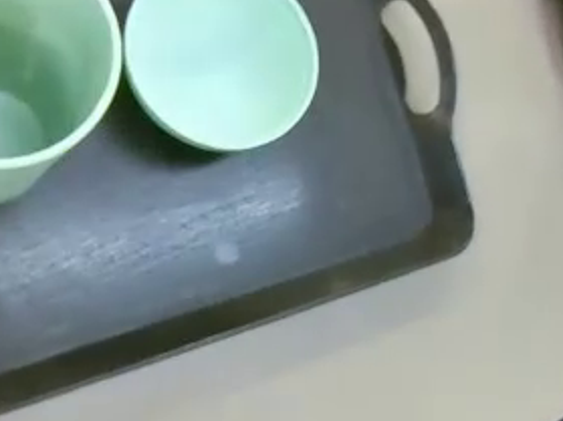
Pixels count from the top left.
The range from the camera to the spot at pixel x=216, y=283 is 17.2 inches.
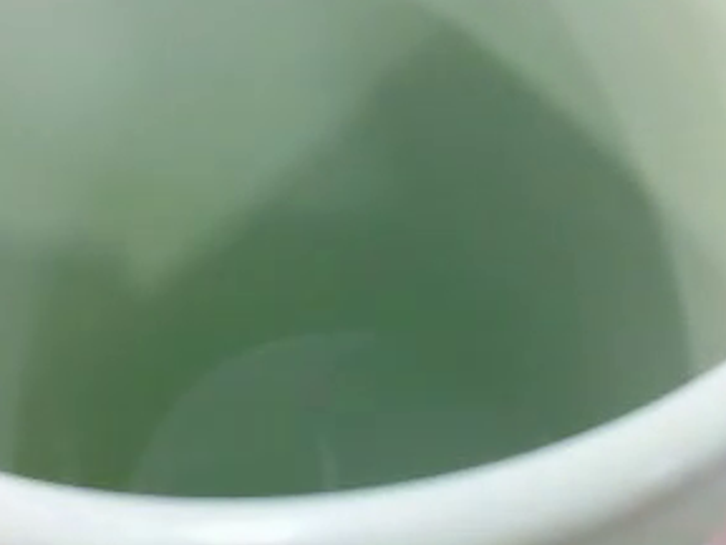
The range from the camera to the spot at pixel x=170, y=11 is 4.5 inches.
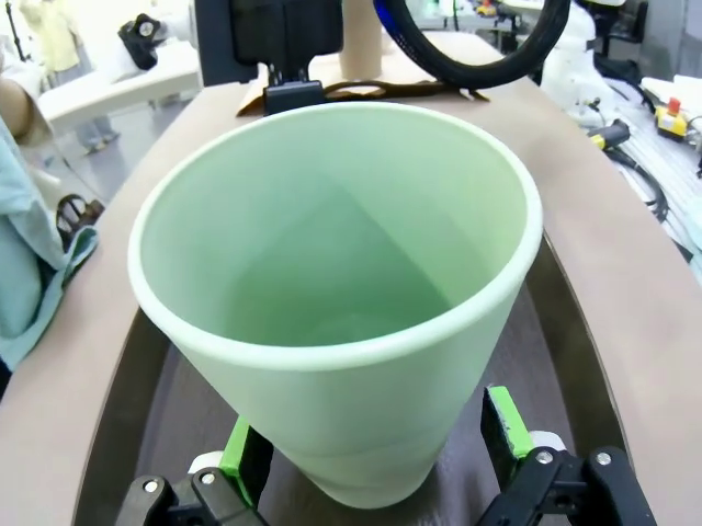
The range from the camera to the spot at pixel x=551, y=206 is 13.1 inches.
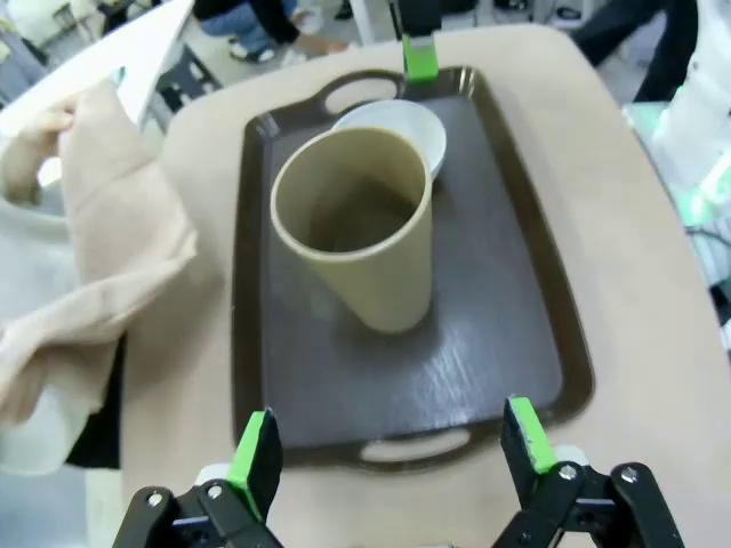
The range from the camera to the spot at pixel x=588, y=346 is 12.2 inches.
